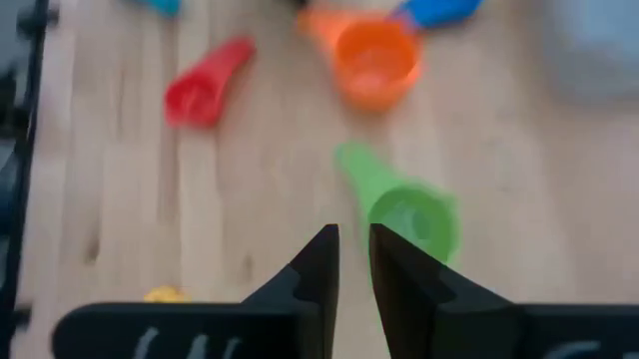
On a round trip from its current spot to the green cup at x=404, y=204 and back, does the gripper's return leg head left in the camera view?
yes
With the picture turned half a revolution, where would the gripper lie relative to the green cup at x=404, y=204, right or left?
right
